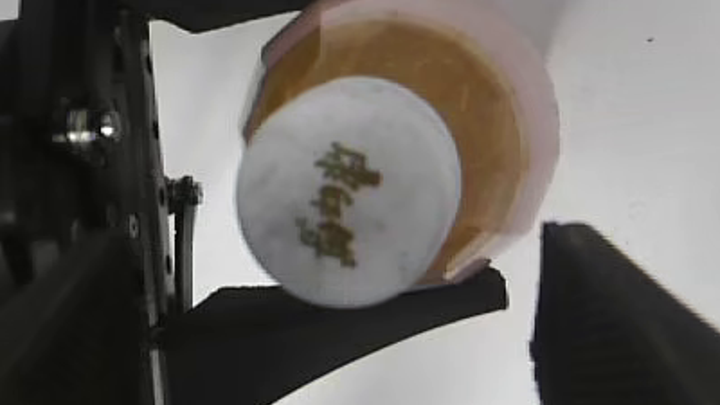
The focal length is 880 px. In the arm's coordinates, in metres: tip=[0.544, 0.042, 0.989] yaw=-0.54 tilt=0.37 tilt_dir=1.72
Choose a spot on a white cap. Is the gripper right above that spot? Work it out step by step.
White cap: at (350, 171)
Going straight down, the gripper lands at: (335, 292)
Gap right in the image ~ 0.002 m
Gap up in the image ~ 0.018 m
Image right, in the arm's axes = (cos(yaw), sin(yaw)) = (cos(-0.54), sin(-0.54)) = (0.858, -0.514)
Image up, in the arm's axes = (-sin(yaw), cos(yaw)) = (0.514, 0.858)
Move = gap right * image right + gap up * image up = 0.002 * (0.858, -0.514) + 0.018 * (0.514, 0.858) = (0.011, 0.014) m
Goal = tip + move = (0.544, 0.042) + (0.011, 0.014) = (0.555, 0.056) m
Distance to move = sqrt(0.011**2 + 0.014**2) = 0.018 m
Lined up (within 0.02 m)? 0.018 < 0.02, so yes
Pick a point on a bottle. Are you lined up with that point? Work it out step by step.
Bottle: at (402, 123)
Going straight down, the gripper lands at: (335, 292)
Gap right in the image ~ 0.009 m
Gap up in the image ~ 0.024 m
Image right, in the arm's axes = (cos(yaw), sin(yaw)) = (cos(-0.54), sin(-0.54)) = (0.858, -0.514)
Image up, in the arm's axes = (-sin(yaw), cos(yaw)) = (0.514, 0.858)
Move = gap right * image right + gap up * image up = 0.009 * (0.858, -0.514) + 0.024 * (0.514, 0.858) = (0.020, 0.016) m
Goal = tip + move = (0.544, 0.042) + (0.020, 0.016) = (0.564, 0.058) m
Distance to move = sqrt(0.020**2 + 0.016**2) = 0.026 m
Lined up (within 0.02 m)? 0.026 >= 0.02, so no
